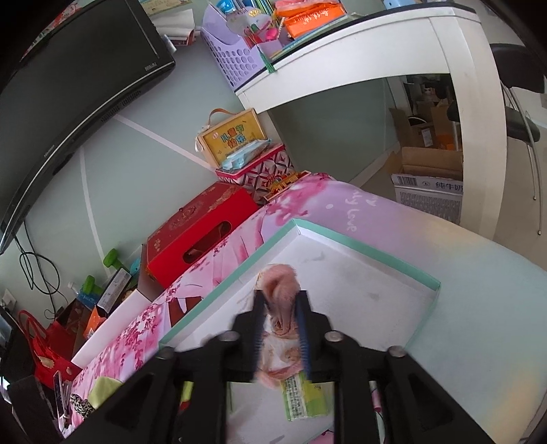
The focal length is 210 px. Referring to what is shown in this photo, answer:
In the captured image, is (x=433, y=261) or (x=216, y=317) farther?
(x=216, y=317)

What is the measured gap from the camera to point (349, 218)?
310 mm

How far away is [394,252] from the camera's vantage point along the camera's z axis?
230mm

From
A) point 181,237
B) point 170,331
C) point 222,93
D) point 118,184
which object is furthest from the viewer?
point 222,93

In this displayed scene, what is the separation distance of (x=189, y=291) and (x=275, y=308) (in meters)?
0.296

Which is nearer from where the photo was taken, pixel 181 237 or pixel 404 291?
pixel 404 291

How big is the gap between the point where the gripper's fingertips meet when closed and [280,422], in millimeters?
137

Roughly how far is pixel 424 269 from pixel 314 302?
0.440 feet

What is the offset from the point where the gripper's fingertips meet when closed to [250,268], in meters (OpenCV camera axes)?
(-0.040, 0.004, 0.176)

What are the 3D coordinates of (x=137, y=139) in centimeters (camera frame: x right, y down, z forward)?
(-47.2, -34.4, 53.6)

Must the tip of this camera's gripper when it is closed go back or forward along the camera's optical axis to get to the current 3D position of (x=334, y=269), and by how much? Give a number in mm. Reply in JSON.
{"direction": "forward", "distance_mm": 121}

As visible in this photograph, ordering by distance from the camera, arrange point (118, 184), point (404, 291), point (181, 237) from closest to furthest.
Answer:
point (404, 291), point (181, 237), point (118, 184)

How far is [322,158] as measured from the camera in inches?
37.64

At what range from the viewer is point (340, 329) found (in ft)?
0.633

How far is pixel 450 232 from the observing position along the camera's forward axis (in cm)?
20.4

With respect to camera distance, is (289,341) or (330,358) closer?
(330,358)

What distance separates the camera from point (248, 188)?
60.4 centimetres

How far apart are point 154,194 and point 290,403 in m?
0.734

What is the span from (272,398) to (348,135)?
117.6 cm

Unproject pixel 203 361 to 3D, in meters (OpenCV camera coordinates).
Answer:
(-0.026, 0.042, 0.062)

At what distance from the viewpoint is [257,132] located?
649 millimetres

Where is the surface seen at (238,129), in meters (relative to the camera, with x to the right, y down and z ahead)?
(-0.128, -0.367, 0.611)

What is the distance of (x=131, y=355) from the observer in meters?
0.299

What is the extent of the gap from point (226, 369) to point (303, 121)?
0.981 metres

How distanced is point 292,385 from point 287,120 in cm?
91.8

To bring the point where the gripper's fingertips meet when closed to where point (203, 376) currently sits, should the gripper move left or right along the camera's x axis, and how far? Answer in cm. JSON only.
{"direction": "left", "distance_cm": 2.5}

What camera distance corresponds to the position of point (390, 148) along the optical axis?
4.011 feet
